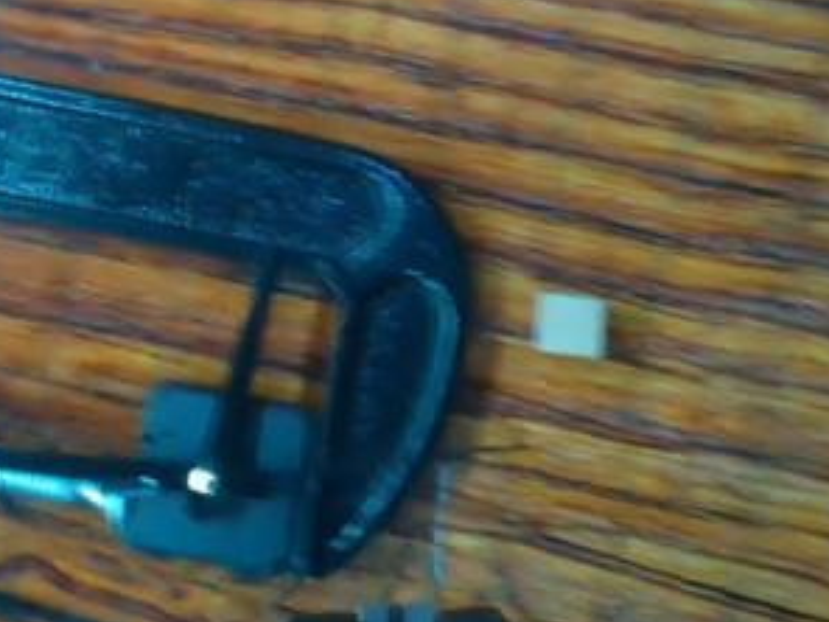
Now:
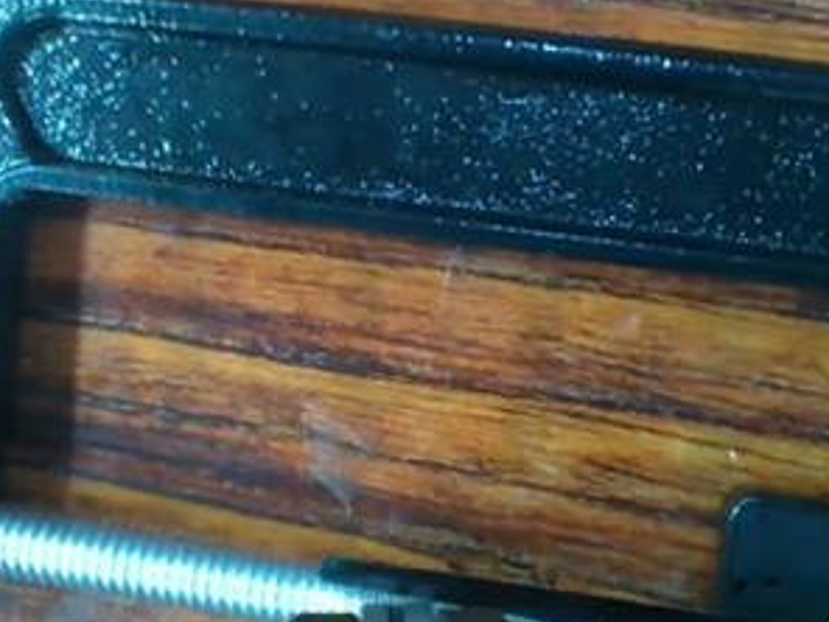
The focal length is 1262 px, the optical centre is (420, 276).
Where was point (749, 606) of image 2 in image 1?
[152, 452]
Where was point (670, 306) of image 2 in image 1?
[141, 266]
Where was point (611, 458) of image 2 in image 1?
[100, 365]
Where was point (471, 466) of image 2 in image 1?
[10, 366]
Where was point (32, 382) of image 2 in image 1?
out of view
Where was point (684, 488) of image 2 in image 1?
[143, 386]
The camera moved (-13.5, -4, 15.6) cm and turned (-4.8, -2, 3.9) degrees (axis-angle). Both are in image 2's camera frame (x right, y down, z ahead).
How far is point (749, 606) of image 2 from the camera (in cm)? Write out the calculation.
Same point in image 1: (152, 452)
Lens distortion: small
With the camera's turn undone = (152, 452) rotated by (4.8, 2, -3.9) degrees = (209, 360)
Disparity in x = 209 - 749 = -540 px
Pixels from centre = 209 - 420 = -211 px
Depth = (focal length × move right - pixels from centre × move ahead) / disparity = (1262 × (-13.5) - (-211) × 15.6) / (-540) = (-17037 - (-3291.6)) / (-540) = -13745.4 / (-540) = 25.5 cm
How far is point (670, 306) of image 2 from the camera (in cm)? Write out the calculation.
Same point in image 1: (141, 266)
Lens distortion: small
With the camera's turn undone = (141, 266) rotated by (4.8, 2, -3.9) degrees = (182, 178)
Disparity in x = 182 - 670 = -488 px
Pixels from centre = 182 - 420 = -238 px
Depth = (focal length × move right - pixels from centre × move ahead) / disparity = (1262 × (-13.5) - (-238) × 15.6) / (-488) = (-17037 - (-3712.8)) / (-488) = -13324.2 / (-488) = 27.3 cm
